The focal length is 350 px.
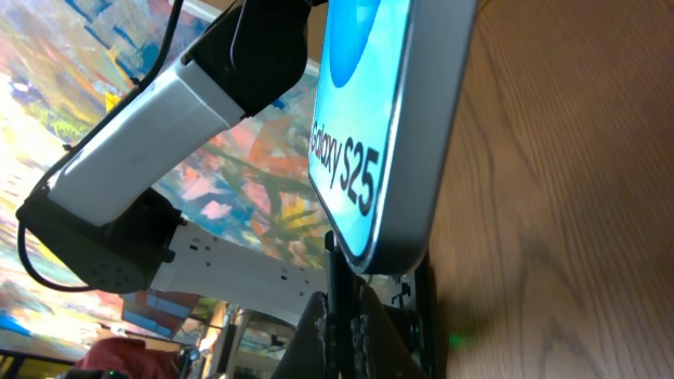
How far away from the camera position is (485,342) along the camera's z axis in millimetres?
407

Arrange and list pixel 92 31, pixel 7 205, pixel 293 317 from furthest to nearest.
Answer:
pixel 7 205
pixel 92 31
pixel 293 317

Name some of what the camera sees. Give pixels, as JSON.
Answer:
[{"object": "charger plug", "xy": [335, 281]}]

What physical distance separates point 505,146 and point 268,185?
0.867 metres

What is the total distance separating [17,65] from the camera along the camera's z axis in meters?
0.905

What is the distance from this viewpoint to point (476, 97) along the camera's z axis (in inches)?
23.17

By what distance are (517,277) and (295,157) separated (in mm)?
795

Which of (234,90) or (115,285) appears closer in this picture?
(234,90)

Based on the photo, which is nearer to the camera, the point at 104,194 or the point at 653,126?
the point at 104,194

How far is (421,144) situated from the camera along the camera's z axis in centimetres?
4.0

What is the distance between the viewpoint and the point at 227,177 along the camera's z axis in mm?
1202

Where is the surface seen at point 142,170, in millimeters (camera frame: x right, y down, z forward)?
(-155, -15, 275)

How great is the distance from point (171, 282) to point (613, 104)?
19.39 inches

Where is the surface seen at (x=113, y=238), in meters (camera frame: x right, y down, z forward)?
(-0.199, 0.044, 0.307)

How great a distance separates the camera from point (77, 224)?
0.287 meters

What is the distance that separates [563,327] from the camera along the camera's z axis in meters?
0.336

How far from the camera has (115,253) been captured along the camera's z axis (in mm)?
306

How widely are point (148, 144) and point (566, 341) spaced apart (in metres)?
0.402
